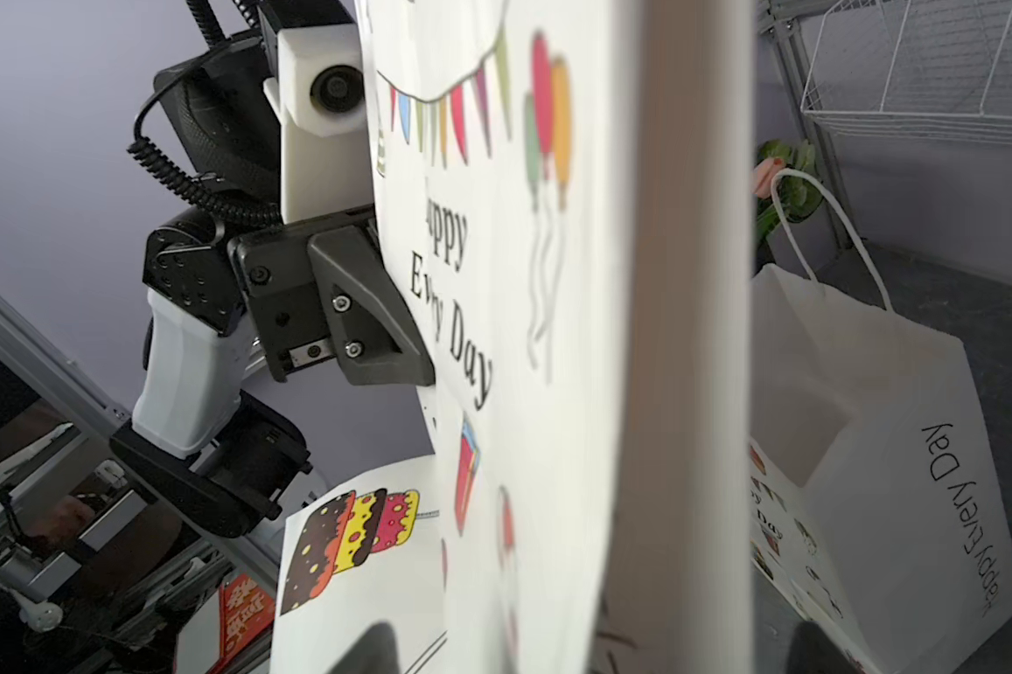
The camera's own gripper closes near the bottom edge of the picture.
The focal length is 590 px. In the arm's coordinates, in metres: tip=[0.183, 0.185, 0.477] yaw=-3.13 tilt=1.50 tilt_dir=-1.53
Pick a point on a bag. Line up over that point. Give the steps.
Bag: at (841, 360)
Where the gripper would land: (590, 661)
Error right in the image ≈ 0.103 m
Error up in the image ≈ 0.341 m
Image right, in the arm's axes = (cos(yaw), sin(yaw)) = (cos(-3.13), sin(-3.13)) = (-1.000, -0.012)
Image up, in the arm's axes = (-sin(yaw), cos(yaw)) = (0.012, -1.000)
Move = error right × image right + error up × image up = 0.103 × (-1.000, -0.012) + 0.341 × (0.012, -1.000) = (-0.099, -0.342) m
Goal = tip + move = (0.183, 0.185) + (-0.099, -0.342) = (0.084, -0.157) m
Distance to move = √((-0.099)² + (-0.342)²) = 0.356 m
Lined up before moving (within 0.02 m)? 0.356 ≥ 0.02, so no
